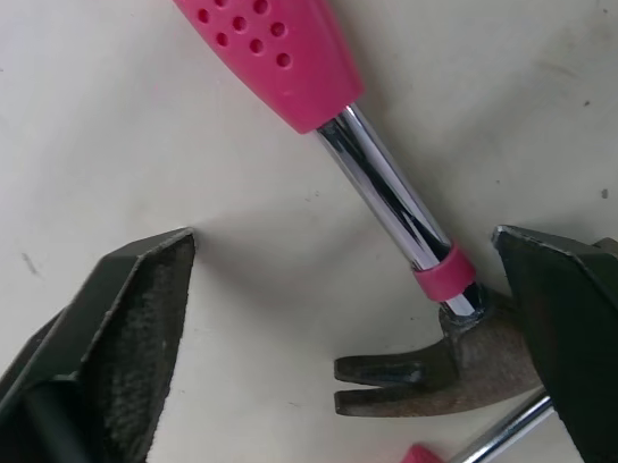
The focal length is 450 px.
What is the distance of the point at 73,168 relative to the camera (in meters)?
0.092

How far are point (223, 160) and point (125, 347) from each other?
42 mm

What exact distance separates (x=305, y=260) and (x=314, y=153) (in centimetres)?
2.5

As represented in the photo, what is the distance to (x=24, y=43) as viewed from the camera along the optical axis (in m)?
0.082

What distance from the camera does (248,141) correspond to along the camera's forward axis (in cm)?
9.0

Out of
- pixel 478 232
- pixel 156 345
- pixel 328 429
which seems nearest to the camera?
pixel 156 345

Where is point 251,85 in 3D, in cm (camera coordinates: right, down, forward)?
(-1.0, -2.6, 7.7)

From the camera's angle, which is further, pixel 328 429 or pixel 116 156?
pixel 328 429

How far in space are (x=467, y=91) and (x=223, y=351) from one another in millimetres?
81

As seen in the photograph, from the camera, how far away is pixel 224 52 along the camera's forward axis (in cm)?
7.3

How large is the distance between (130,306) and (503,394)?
0.082 metres

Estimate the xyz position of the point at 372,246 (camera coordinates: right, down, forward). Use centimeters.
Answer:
(1.4, 0.3, 10.0)

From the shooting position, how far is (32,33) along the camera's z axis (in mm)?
81

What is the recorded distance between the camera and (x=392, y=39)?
0.083 m

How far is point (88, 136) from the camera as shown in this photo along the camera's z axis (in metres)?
0.089

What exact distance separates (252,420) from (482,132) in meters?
0.093

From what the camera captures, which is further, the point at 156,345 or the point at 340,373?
the point at 340,373

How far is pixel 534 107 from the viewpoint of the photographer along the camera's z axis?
0.292 feet

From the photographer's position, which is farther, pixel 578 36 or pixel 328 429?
pixel 328 429

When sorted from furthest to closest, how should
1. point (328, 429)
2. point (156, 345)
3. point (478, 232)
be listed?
point (328, 429), point (478, 232), point (156, 345)

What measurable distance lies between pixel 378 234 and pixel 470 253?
2.2 cm

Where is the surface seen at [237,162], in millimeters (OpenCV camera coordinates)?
(-15, -14, 92)

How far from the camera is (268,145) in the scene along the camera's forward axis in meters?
0.090
